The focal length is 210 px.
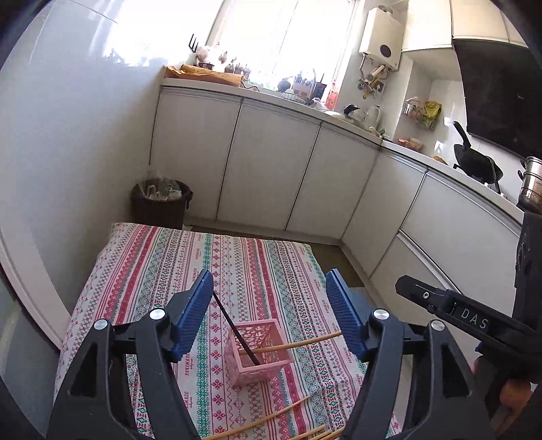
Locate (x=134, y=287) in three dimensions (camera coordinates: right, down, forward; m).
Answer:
(-0.280, 0.136, 0.346)

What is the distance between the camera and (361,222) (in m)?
1.156

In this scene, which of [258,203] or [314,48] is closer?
[258,203]

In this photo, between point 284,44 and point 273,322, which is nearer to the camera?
point 273,322

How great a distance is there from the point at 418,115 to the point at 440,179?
32.02 inches

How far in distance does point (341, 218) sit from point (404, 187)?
46.8cm

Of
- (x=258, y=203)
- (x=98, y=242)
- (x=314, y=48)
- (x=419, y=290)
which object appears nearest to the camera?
(x=419, y=290)

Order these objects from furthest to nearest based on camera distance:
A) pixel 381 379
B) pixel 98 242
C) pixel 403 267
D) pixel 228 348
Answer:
pixel 403 267
pixel 98 242
pixel 228 348
pixel 381 379

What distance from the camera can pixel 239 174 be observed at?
39.60 inches

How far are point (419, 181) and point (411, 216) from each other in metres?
0.162

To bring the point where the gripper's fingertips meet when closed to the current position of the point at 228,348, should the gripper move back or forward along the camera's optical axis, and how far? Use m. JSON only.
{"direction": "forward", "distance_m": 0.133}

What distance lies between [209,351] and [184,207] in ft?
2.263

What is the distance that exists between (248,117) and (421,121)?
1.281 metres

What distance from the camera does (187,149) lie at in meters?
0.897

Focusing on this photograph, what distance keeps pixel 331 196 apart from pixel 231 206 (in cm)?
56.2

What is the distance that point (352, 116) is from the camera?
111.2 cm

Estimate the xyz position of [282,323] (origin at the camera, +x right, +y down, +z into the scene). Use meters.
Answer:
(0.023, 0.211, 0.397)

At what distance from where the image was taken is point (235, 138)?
0.914 meters

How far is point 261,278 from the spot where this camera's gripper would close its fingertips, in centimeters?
38.6

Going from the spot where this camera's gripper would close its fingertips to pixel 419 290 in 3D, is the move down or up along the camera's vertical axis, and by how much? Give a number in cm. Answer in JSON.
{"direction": "down", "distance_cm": 2.5}

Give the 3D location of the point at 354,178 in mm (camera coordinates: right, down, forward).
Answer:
(480, -246, 1117)

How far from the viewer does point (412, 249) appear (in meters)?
0.764

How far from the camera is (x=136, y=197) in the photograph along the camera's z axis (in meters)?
0.728

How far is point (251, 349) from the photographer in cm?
27.8

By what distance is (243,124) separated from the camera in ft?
2.907

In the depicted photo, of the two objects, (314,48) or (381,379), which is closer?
(381,379)

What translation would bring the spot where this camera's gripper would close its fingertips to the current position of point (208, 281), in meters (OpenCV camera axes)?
(-0.036, 0.000, -0.017)
